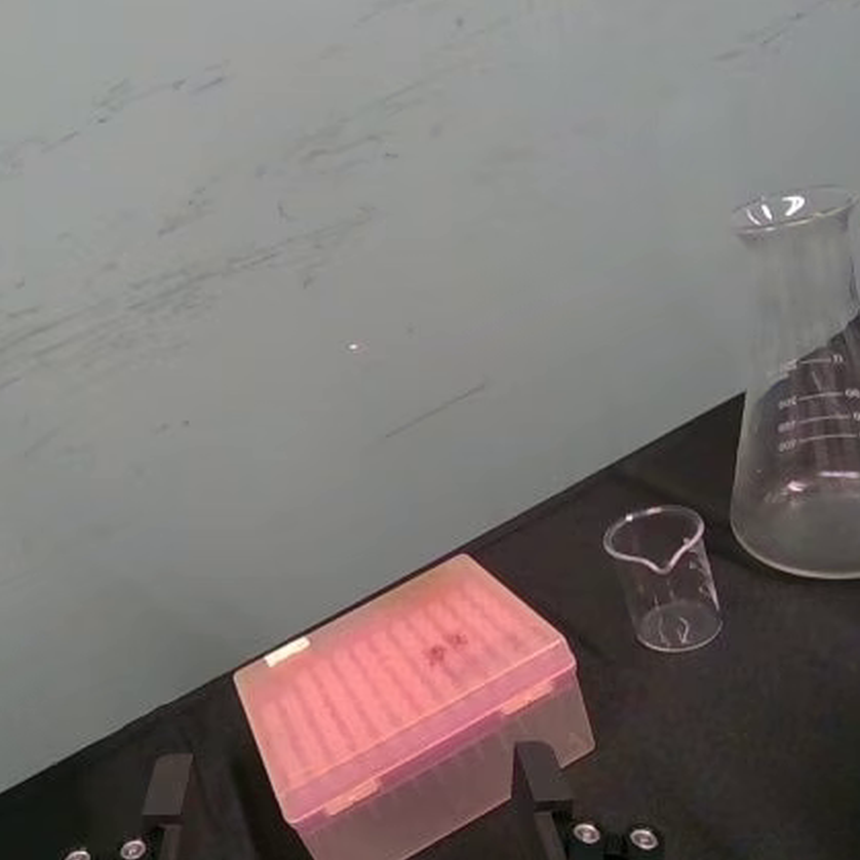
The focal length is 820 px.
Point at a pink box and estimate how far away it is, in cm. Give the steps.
Position in the image: (403, 709)
Opposite edges: (274, 791), (563, 638)
Apparent span = sqrt((563 - 274)^2 + (791 - 638)^2) = 327 px
Physical span ≈ 11.3 cm
Depth = focal length * physical span / apparent span = 820 * 11.3 / 327 = 28.3 cm
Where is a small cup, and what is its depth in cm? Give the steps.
Position in the image: (663, 579)
Opposite edges: (622, 588), (711, 571)
Apparent span = sqrt((711 - 622)^2 + (588 - 571)^2) = 91 px
Physical span ≈ 3.4 cm
Depth = focal length * physical span / apparent span = 820 * 3.4 / 91 = 30.6 cm
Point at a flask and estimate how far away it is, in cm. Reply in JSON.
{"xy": [834, 419], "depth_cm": 30.6}
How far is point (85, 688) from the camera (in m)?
0.66
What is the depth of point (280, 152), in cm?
59.0
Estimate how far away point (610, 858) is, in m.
0.14
